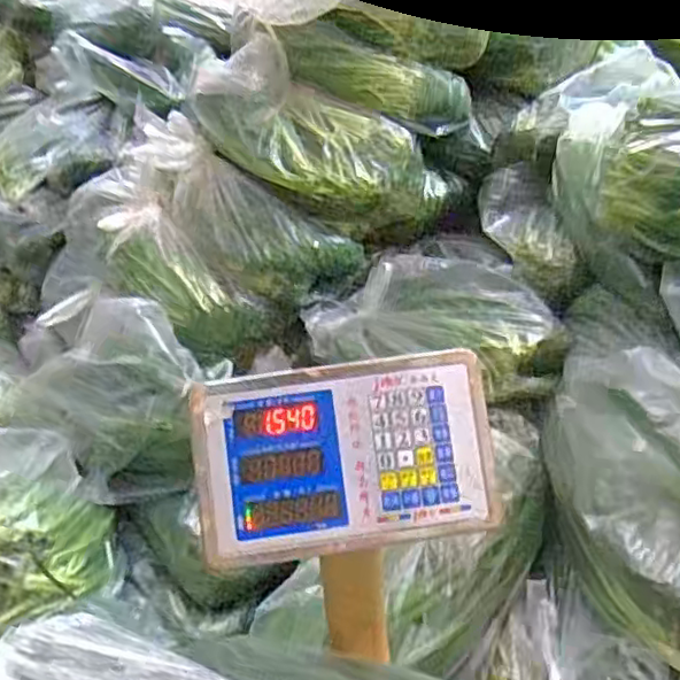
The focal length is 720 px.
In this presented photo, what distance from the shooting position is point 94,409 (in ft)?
3.367

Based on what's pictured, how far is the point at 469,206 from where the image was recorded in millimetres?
1404

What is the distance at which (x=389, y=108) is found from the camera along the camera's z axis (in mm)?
1218

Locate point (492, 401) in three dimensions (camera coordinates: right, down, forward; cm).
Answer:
(21.0, 8.5, 99.6)

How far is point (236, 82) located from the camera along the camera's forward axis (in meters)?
1.229

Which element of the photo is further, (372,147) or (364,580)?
(372,147)

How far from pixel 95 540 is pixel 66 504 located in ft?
0.198

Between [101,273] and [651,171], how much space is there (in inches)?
35.18

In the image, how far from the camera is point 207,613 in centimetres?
89.7

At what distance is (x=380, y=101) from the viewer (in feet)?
3.971

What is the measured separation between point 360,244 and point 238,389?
739 mm

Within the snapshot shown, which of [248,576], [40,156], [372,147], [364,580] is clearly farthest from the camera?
[40,156]

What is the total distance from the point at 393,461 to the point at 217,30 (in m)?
1.713

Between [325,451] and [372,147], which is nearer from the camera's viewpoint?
[325,451]

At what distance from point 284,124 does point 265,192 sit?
11.6 centimetres

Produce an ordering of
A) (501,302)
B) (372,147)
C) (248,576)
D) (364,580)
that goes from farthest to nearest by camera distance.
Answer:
(372,147)
(501,302)
(248,576)
(364,580)

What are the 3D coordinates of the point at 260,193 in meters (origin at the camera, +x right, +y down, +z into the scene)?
(-0.136, -0.249, 1.228)

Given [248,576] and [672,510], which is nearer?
[672,510]

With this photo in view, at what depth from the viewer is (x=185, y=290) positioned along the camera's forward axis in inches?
48.34

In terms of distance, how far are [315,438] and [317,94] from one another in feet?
2.710

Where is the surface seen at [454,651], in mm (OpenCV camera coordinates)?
(133, 362, 837)

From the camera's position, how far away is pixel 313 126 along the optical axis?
3.973ft

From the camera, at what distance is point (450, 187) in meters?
1.393
